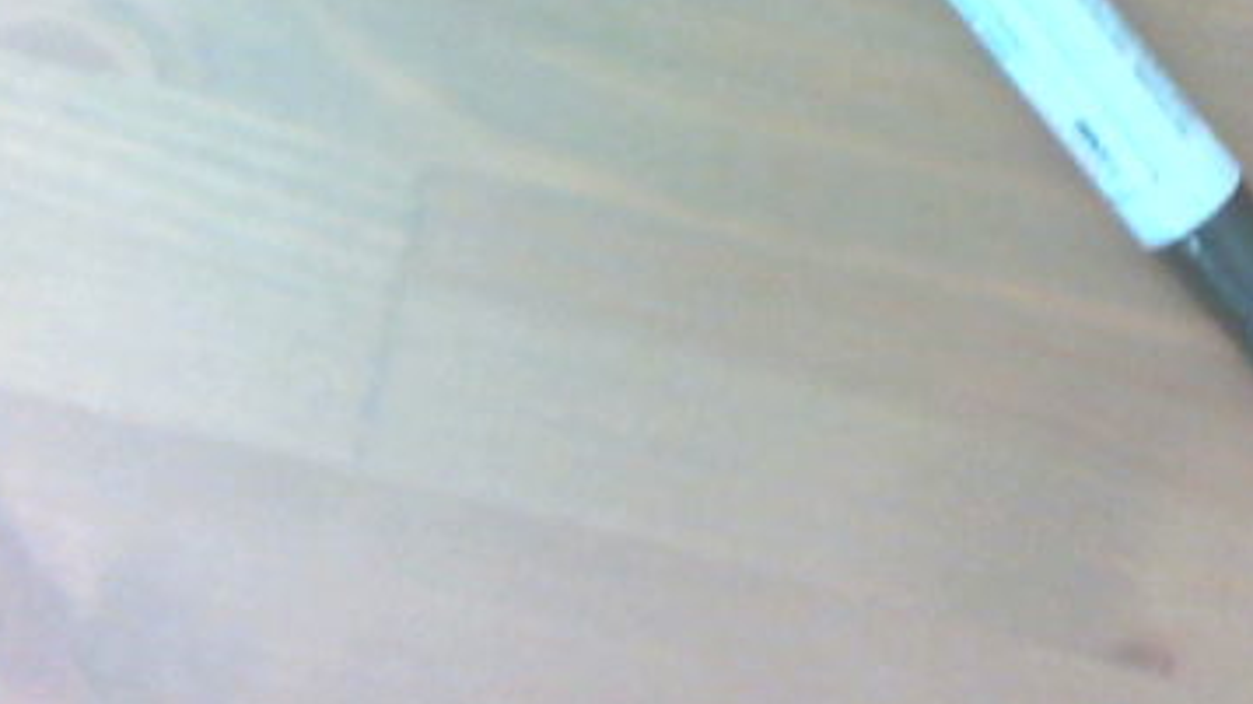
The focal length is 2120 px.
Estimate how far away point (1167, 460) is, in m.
0.30
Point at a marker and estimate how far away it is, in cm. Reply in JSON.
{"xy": [1027, 8], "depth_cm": 27.8}
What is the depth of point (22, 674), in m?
0.30
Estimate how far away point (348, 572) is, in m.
0.30
